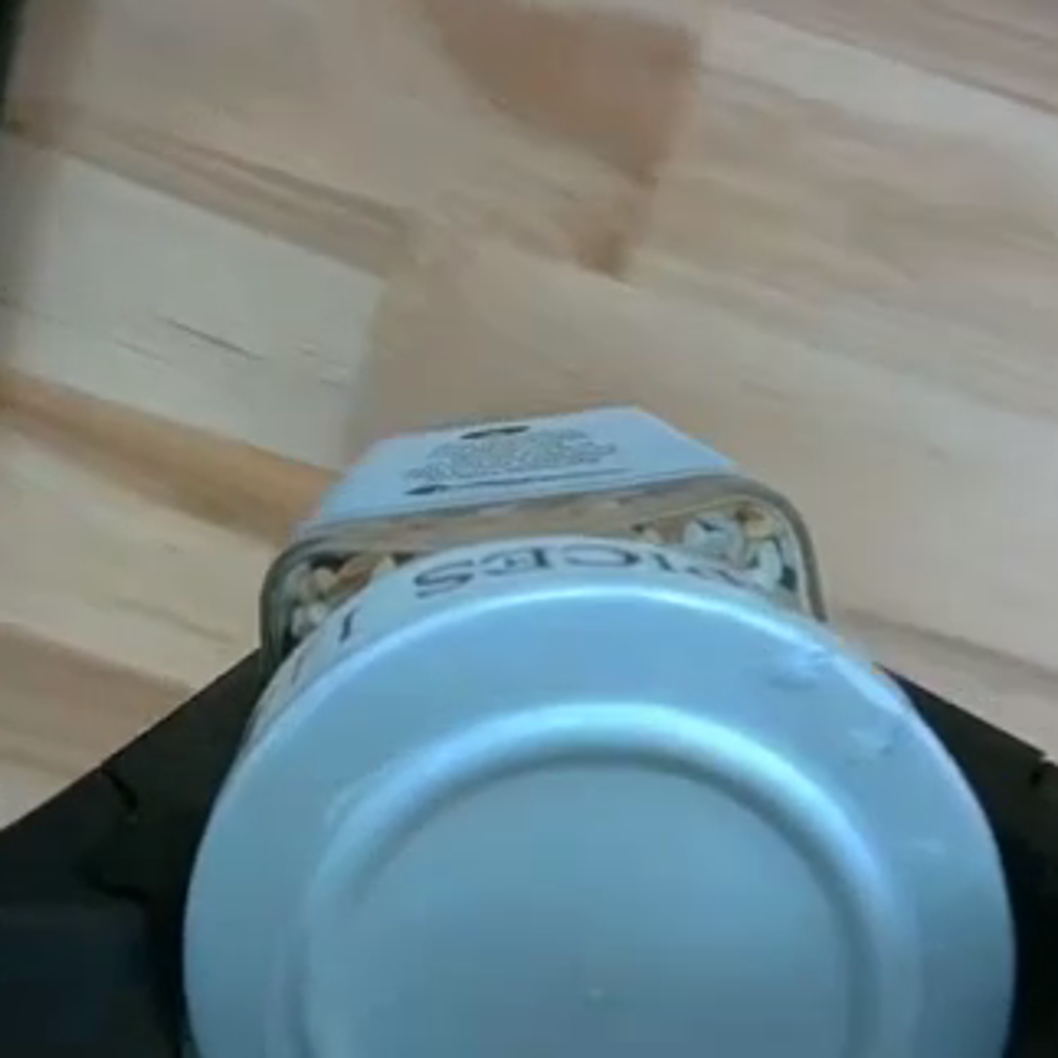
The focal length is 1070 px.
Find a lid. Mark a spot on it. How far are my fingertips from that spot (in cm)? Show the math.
Where the fingertips would meet: at (534, 673), depth ≈ 11.0 cm
Lid: at (597, 843), depth ≈ 5.8 cm
Forward = object depth - fingertip depth = 5.8 - 11.0 = -5.2 cm
Right of the fingertips ≈ -0.1 cm
Down from the fingertips ≈ 0.0 cm
Distance = √(forward² + right² + down²) = √((-5.2)² + (-0.1)² + 0.0²) = 5.2 cm
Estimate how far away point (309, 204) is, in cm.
16.7
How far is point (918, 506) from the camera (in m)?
0.171
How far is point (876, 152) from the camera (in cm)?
16.1
